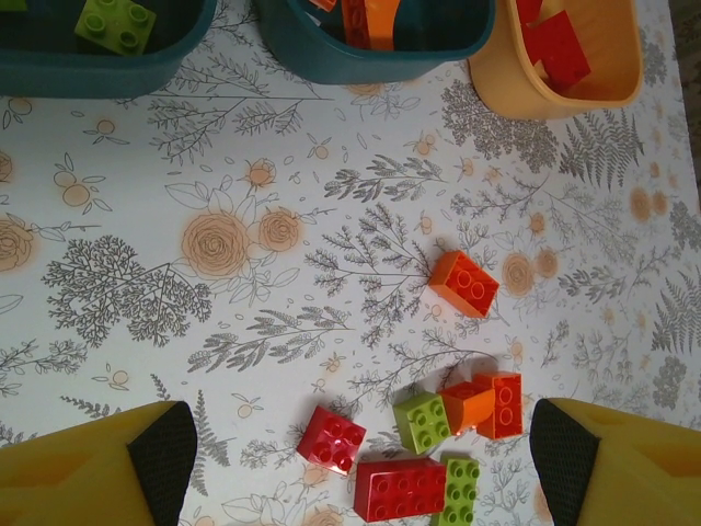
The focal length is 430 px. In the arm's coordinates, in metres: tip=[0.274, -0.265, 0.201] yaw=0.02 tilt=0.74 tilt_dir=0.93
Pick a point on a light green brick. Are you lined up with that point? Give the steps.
Light green brick: at (115, 22)
Spot straight below the gripper: (210, 355)
Offset right in the picture ~ -0.057 m
Offset up in the picture ~ 0.178 m
Picture right, in the arm's axes = (cos(yaw), sin(yaw)) = (cos(0.02), sin(0.02)) = (1.000, 0.020)
Picture up, in the arm's axes = (-sin(yaw), cos(yaw)) = (-0.020, 1.000)
Move = offset right * picture right + offset up * picture up = -0.057 * (1.000, 0.020) + 0.178 * (-0.020, 1.000) = (-0.061, 0.177) m
Goal = tip + move = (0.274, -0.265) + (-0.061, 0.177) = (0.213, -0.088) m
Distance to move = sqrt((-0.061)**2 + 0.177**2) = 0.187 m
Lined up (within 0.02 m)? 0.187 >= 0.02, so no
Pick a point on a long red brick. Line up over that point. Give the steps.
Long red brick: at (400, 488)
Spot straight below the gripper: (210, 355)
Offset right in the picture ~ 0.120 m
Offset up in the picture ~ -0.093 m
Picture right, in the arm's axes = (cos(yaw), sin(yaw)) = (cos(0.02), sin(0.02)) = (1.000, 0.020)
Picture up, in the arm's axes = (-sin(yaw), cos(yaw)) = (-0.020, 1.000)
Move = offset right * picture right + offset up * picture up = 0.120 * (1.000, 0.020) + (-0.093) * (-0.020, 1.000) = (0.122, -0.091) m
Goal = tip + move = (0.274, -0.265) + (0.122, -0.091) = (0.396, -0.356) m
Distance to move = sqrt(0.122**2 + (-0.091)**2) = 0.152 m
Lined up before moving (within 0.02 m)? 0.152 >= 0.02, so no
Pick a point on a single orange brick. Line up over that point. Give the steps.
Single orange brick: at (463, 283)
Spot straight below the gripper: (210, 355)
Offset right in the picture ~ 0.182 m
Offset up in the picture ~ 0.044 m
Picture right, in the arm's axes = (cos(yaw), sin(yaw)) = (cos(0.02), sin(0.02)) = (1.000, 0.020)
Picture up, in the arm's axes = (-sin(yaw), cos(yaw)) = (-0.020, 1.000)
Move = offset right * picture right + offset up * picture up = 0.182 * (1.000, 0.020) + 0.044 * (-0.020, 1.000) = (0.181, 0.048) m
Goal = tip + move = (0.274, -0.265) + (0.181, 0.048) = (0.455, -0.217) m
Distance to move = sqrt(0.181**2 + 0.048**2) = 0.187 m
Lined up before moving (within 0.02 m)? 0.187 >= 0.02, so no
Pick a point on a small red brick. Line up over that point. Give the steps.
Small red brick: at (331, 438)
Spot straight below the gripper: (210, 355)
Offset right in the picture ~ 0.071 m
Offset up in the picture ~ -0.055 m
Picture right, in the arm's axes = (cos(yaw), sin(yaw)) = (cos(0.02), sin(0.02)) = (1.000, 0.020)
Picture up, in the arm's axes = (-sin(yaw), cos(yaw)) = (-0.020, 1.000)
Move = offset right * picture right + offset up * picture up = 0.071 * (1.000, 0.020) + (-0.055) * (-0.020, 1.000) = (0.072, -0.054) m
Goal = tip + move = (0.274, -0.265) + (0.072, -0.054) = (0.346, -0.319) m
Distance to move = sqrt(0.072**2 + (-0.054)**2) = 0.090 m
Lined up before moving (within 0.02 m)? 0.090 >= 0.02, so no
